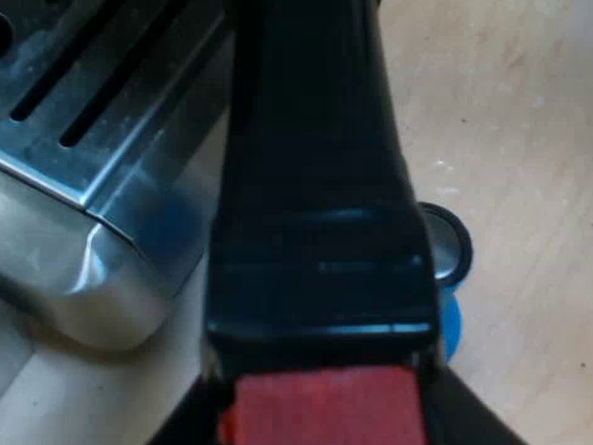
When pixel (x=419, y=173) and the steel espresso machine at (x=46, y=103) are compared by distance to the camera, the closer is the steel espresso machine at (x=46, y=103).
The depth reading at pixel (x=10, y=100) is 20.5 cm.
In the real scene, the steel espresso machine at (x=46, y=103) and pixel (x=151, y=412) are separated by 9.5 cm, point to point.
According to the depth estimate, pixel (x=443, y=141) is 27.7 cm from the camera.
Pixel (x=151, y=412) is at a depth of 22.8 cm.
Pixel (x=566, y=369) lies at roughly 24.4 cm from the camera.
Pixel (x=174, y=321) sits 24.0 cm from the camera.
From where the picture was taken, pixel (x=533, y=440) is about 23.3 cm away.
